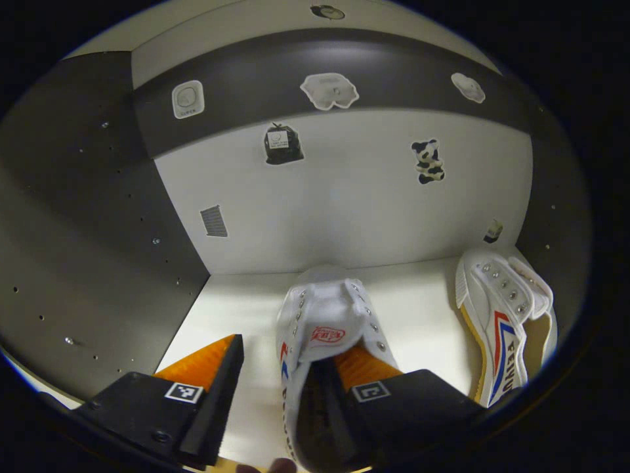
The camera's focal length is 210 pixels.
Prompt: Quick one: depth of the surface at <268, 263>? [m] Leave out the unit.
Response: 0.262

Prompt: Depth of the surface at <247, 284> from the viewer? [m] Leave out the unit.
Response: 0.261

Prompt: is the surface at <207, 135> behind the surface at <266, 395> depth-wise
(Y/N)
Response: Y.

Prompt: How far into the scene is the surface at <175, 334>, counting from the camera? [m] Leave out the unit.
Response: 0.182

